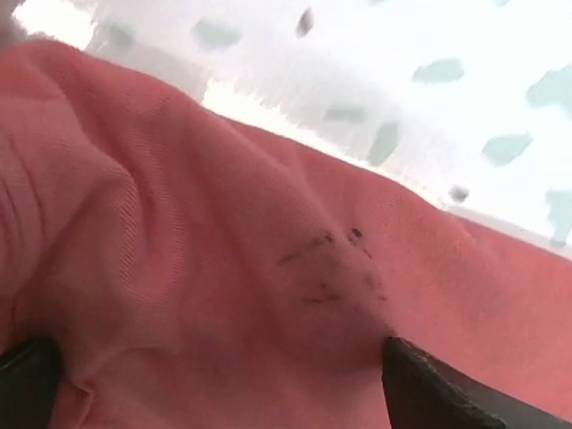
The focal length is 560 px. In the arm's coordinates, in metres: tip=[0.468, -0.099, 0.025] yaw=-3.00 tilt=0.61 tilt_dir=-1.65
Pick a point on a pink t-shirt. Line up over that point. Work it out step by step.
Pink t-shirt: pixel (218, 273)
Where the gripper would land: (216, 346)
Error right in the image ≈ 0.000 m
Error up in the image ≈ 0.021 m
Image right, in the arm's axes = (cos(yaw), sin(yaw)) = (cos(-3.00), sin(-3.00)) = (-0.990, -0.141)
Image up, in the arm's axes = (-sin(yaw), cos(yaw)) = (0.141, -0.990)
Move = error right · image right + error up · image up = 0.000 · (-0.990, -0.141) + 0.021 · (0.141, -0.990) = (0.003, -0.021) m
New position = tip + move = (0.468, -0.099) + (0.003, -0.021) = (0.471, -0.120) m
Length of the move = √(0.003² + (-0.021)²) = 0.021 m
Lined up already (within 0.02 m)? 0.021 ≥ 0.02, so no
